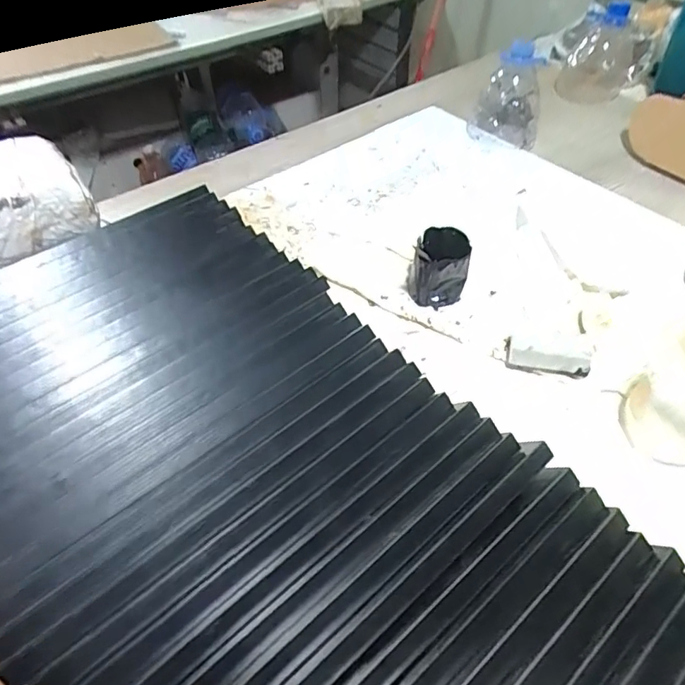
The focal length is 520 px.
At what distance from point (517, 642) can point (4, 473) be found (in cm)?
36.5

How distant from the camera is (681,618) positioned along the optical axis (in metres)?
0.30

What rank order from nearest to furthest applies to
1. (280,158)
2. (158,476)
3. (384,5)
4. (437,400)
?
(158,476)
(437,400)
(280,158)
(384,5)

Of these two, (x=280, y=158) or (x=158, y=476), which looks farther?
(x=280, y=158)

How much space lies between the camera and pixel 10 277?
1.838 feet

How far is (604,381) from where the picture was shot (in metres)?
0.46

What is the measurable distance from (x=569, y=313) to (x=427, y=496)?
26.0 cm

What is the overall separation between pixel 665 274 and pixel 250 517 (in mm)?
523

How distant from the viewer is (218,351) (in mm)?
450

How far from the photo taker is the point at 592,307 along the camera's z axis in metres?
0.51

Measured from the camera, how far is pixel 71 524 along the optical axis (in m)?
0.35

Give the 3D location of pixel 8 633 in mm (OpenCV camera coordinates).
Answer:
(-196, 171, 305)

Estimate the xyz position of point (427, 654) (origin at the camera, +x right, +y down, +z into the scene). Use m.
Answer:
(0.048, 0.178, 0.295)

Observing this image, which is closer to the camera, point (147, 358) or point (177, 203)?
point (147, 358)

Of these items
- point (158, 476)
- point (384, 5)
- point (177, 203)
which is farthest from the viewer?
point (384, 5)

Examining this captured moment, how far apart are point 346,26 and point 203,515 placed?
1181 mm

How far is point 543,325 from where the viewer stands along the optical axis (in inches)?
19.79

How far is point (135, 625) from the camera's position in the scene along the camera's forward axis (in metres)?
0.31

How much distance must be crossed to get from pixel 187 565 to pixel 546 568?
0.740 ft

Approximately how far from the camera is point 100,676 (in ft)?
0.95

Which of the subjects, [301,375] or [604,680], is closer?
[604,680]

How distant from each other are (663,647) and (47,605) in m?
0.36

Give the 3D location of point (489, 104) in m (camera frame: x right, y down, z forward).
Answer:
(0.209, -0.338, 0.737)
